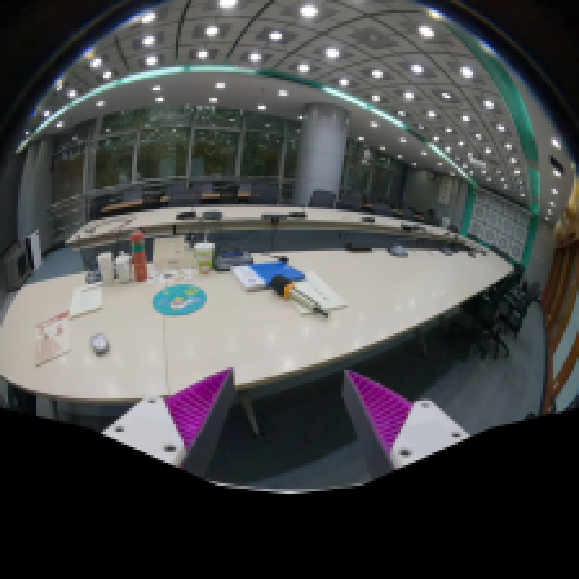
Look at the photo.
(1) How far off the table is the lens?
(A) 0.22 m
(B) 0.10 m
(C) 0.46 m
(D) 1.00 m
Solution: C
